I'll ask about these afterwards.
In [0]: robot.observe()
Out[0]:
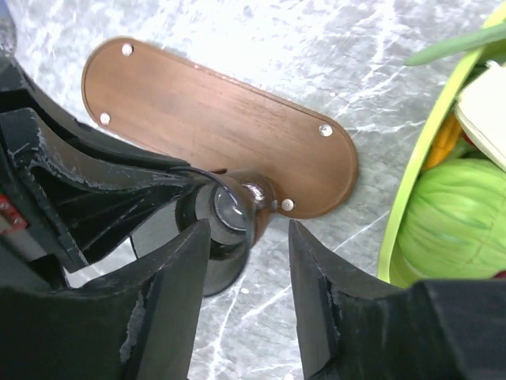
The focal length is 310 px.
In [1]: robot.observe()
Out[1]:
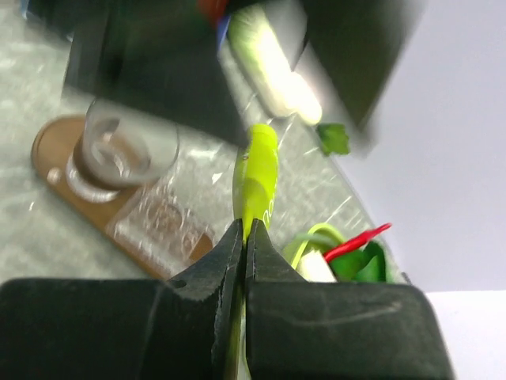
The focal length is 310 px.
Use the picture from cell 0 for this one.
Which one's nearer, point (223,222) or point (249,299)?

point (223,222)

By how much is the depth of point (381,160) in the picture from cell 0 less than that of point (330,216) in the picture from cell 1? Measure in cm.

37.4 cm

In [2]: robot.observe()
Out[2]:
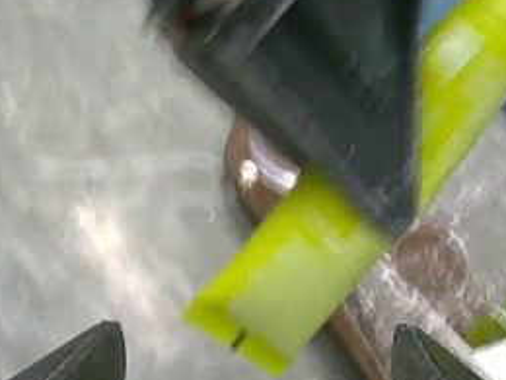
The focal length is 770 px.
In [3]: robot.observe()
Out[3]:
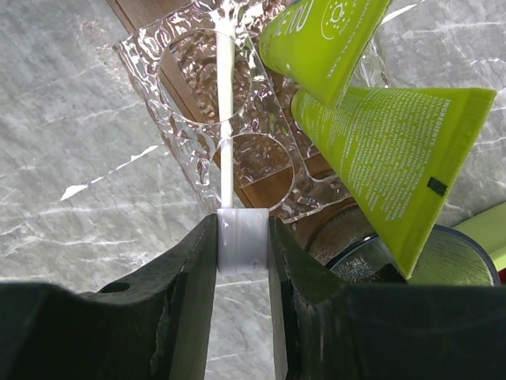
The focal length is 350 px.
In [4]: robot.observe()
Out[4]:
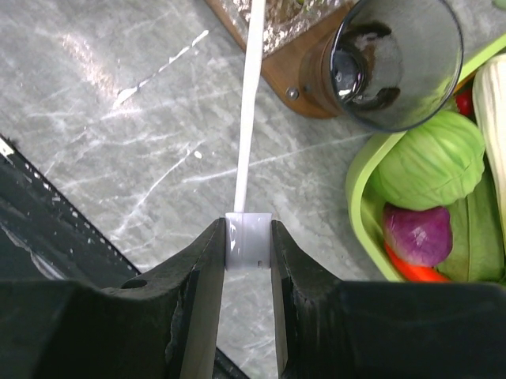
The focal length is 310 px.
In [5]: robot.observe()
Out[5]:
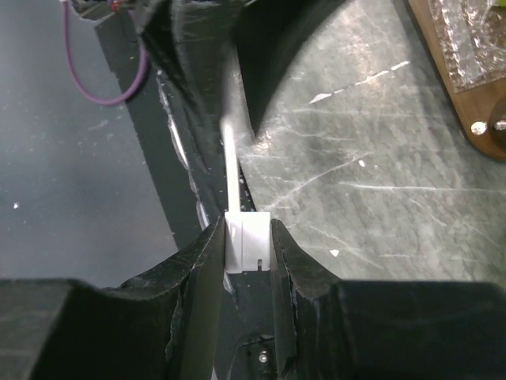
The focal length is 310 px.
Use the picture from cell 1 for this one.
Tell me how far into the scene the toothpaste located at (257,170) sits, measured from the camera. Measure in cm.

17.6 cm

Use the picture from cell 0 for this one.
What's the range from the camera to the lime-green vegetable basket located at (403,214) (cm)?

23.6 cm

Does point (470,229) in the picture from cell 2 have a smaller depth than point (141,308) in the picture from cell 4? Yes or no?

no

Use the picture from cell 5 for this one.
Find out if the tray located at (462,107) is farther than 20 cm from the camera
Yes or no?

yes

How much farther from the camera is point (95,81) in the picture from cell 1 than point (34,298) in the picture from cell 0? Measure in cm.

5.8 cm

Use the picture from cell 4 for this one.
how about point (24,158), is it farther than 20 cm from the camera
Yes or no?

yes

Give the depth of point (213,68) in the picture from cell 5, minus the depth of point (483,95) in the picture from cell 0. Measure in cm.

-6.9 cm

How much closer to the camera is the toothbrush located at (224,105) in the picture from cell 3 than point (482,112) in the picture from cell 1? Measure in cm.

41.4 cm

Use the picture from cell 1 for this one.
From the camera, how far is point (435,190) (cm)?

69.0 cm

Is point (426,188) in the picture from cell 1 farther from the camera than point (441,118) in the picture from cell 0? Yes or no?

yes

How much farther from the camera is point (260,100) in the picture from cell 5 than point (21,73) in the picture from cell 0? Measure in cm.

6.7 cm

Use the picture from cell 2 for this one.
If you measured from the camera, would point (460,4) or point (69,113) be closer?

point (460,4)

